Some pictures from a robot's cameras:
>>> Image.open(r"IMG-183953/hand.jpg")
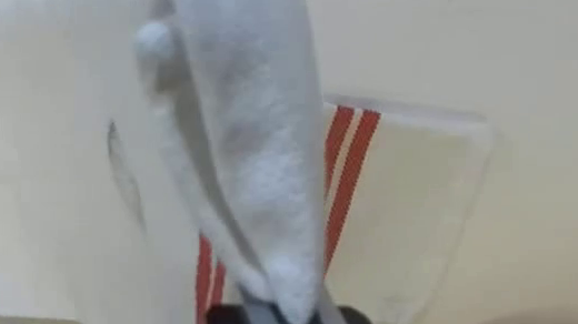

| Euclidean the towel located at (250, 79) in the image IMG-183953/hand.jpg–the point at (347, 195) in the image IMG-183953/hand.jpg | 32.2 centimetres |
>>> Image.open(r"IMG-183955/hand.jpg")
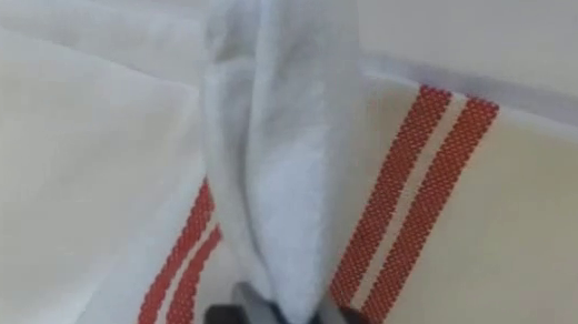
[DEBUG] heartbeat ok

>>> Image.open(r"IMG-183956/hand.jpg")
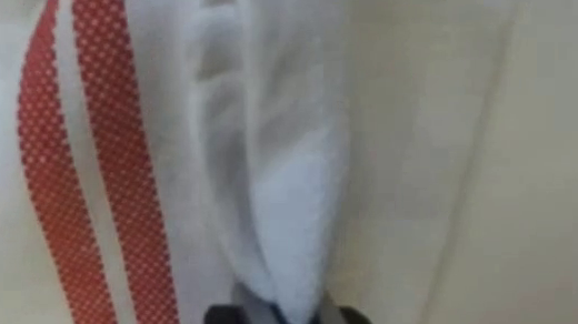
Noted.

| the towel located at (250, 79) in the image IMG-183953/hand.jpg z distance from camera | 16.1 centimetres |
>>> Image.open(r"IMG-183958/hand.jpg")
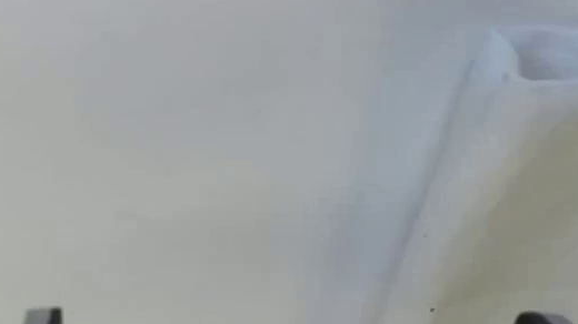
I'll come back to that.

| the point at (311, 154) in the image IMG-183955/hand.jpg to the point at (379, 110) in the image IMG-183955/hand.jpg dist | 11.4 centimetres |
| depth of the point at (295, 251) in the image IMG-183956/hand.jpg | 15.8 centimetres |
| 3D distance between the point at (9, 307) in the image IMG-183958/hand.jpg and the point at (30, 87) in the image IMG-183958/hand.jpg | 9.7 centimetres |
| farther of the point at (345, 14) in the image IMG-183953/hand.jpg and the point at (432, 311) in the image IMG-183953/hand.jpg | the point at (432, 311) in the image IMG-183953/hand.jpg |
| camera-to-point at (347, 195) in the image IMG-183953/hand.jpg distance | 47.9 centimetres |
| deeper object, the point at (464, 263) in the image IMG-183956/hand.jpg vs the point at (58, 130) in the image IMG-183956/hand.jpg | the point at (464, 263) in the image IMG-183956/hand.jpg |
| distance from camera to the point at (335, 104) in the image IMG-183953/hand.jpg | 45.4 centimetres |
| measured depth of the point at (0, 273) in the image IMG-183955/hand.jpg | 29.1 centimetres |
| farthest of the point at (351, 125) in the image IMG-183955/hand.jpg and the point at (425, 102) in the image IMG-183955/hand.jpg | the point at (425, 102) in the image IMG-183955/hand.jpg |
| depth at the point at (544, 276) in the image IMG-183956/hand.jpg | 24.3 centimetres |
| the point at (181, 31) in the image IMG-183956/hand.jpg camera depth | 17.0 centimetres |
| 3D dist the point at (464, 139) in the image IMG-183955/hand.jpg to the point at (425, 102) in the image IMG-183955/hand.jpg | 1.9 centimetres |
